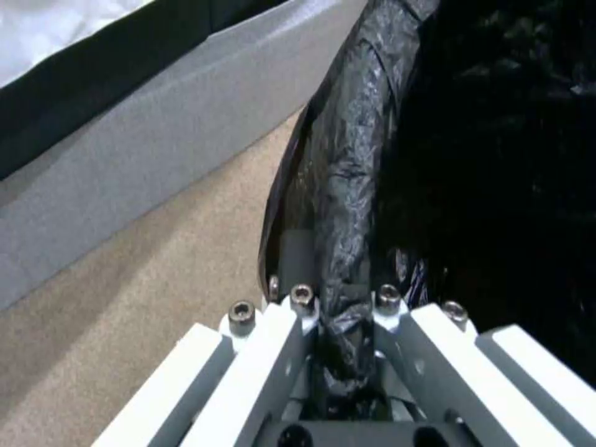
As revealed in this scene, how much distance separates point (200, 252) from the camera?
0.517m

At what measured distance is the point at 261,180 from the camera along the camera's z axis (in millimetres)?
607

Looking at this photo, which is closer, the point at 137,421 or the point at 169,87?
the point at 137,421

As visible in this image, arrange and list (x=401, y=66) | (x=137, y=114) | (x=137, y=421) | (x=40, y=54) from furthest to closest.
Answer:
(x=137, y=114) > (x=40, y=54) > (x=401, y=66) > (x=137, y=421)

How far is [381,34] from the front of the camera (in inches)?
4.84

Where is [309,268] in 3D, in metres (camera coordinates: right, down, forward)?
(0.004, 0.012, 0.106)

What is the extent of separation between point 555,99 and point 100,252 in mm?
569

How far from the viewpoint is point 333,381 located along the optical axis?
9.1 centimetres

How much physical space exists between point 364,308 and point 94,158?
42.5 cm

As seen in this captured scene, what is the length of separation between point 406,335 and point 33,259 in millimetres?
510

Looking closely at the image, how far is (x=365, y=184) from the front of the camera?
10.6cm

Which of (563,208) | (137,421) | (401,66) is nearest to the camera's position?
(137,421)

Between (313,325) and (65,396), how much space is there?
1.486 feet

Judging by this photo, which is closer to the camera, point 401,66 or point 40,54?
point 401,66

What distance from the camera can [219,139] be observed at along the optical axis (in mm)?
555

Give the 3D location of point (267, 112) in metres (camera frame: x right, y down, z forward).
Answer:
(-0.061, -0.169, 0.621)

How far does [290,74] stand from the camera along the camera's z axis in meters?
0.614

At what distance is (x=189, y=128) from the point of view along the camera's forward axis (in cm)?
49.0

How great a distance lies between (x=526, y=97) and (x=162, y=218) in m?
0.515

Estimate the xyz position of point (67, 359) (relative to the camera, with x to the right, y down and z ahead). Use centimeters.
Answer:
(-31.5, 14.1, 41.3)

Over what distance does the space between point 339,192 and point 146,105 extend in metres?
0.393

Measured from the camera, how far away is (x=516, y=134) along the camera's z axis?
0.658 ft
